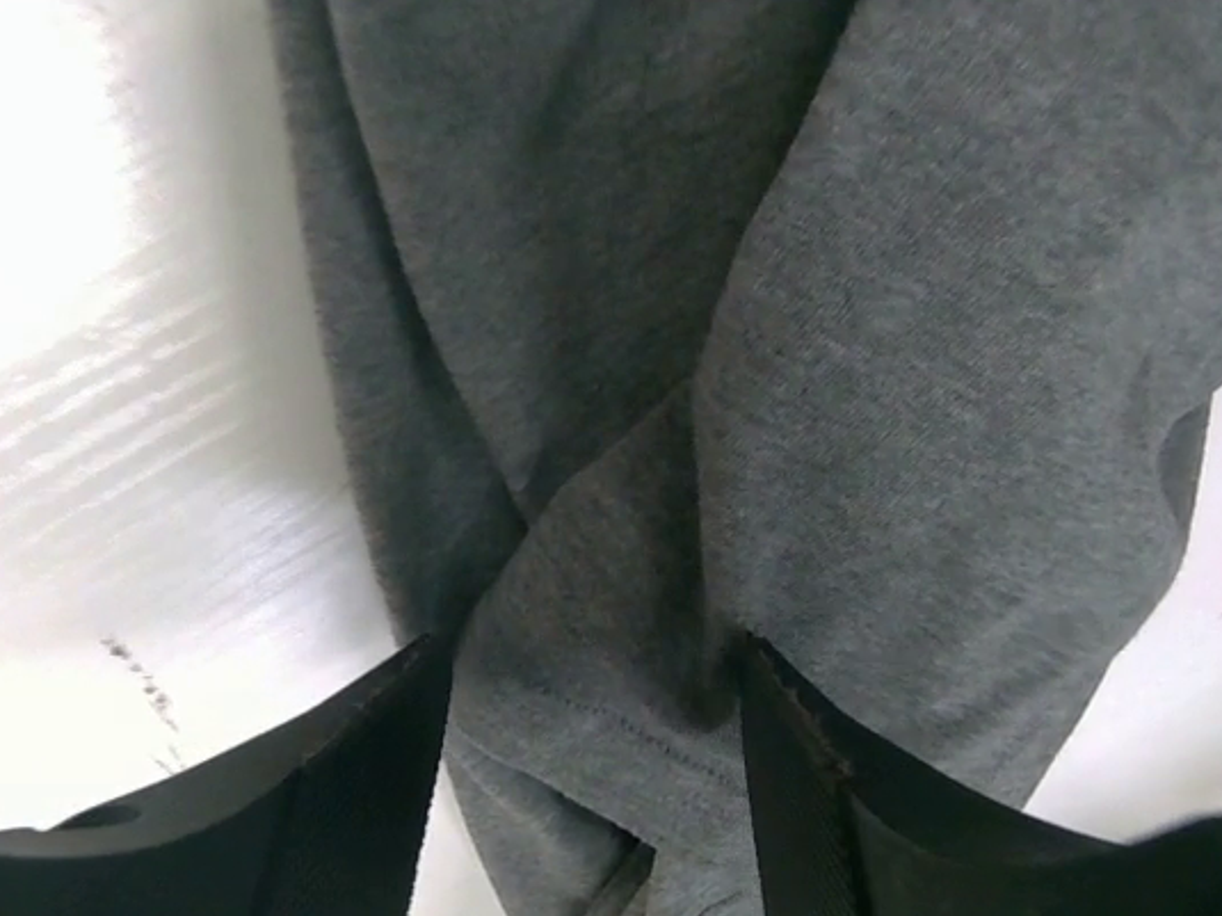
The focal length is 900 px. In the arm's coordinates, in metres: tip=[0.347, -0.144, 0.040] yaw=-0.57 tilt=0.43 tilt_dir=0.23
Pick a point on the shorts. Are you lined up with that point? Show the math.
Shorts: at (923, 336)
Where the gripper would land: (572, 611)
Gap right in the image ~ 0.053 m
Gap up in the image ~ 0.049 m
Image right, in the arm's axes = (cos(yaw), sin(yaw)) = (cos(-0.57), sin(-0.57)) = (0.842, -0.540)
Image up, in the arm's axes = (-sin(yaw), cos(yaw)) = (0.540, 0.842)
Move = gap right * image right + gap up * image up = 0.053 * (0.842, -0.540) + 0.049 * (0.540, 0.842) = (0.071, 0.013) m
New position = tip + move = (0.347, -0.144) + (0.071, 0.013) = (0.418, -0.131) m
Distance to move = sqrt(0.071**2 + 0.013**2) = 0.072 m
Lined up (within 0.02 m)? 0.072 >= 0.02, so no
